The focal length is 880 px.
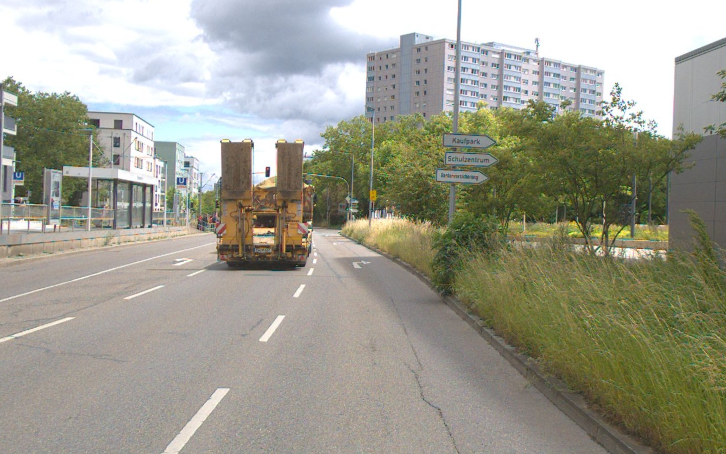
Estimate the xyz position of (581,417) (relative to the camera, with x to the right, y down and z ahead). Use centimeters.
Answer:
(171, 142, 686)

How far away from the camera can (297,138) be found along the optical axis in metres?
24.2

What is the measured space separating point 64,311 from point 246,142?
10.6 meters

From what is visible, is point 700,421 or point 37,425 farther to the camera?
point 37,425

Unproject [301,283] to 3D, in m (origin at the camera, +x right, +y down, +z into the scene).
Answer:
(-1.43, 1.24, 20.37)

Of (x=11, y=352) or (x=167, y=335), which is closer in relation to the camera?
(x=11, y=352)

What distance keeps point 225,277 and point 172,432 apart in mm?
15859

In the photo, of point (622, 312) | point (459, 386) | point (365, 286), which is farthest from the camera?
point (365, 286)

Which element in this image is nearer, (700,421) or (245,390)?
(700,421)

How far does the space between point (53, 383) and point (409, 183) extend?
48742 mm

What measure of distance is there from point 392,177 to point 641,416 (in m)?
52.0

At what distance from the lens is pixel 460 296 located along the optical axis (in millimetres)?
13770

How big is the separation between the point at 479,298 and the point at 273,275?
11651mm

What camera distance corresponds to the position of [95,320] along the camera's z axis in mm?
13018

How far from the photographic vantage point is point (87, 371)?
29.1ft

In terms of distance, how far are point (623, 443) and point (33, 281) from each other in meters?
17.2

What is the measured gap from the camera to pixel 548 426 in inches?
263

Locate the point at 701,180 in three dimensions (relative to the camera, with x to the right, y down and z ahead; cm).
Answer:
(929, -123, 2395)

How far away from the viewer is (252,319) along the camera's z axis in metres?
13.5

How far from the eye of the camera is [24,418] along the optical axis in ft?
22.1

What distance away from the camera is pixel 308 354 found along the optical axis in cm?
1013

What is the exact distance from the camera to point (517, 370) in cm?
909

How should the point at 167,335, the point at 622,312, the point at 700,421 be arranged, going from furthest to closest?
the point at 167,335 → the point at 622,312 → the point at 700,421
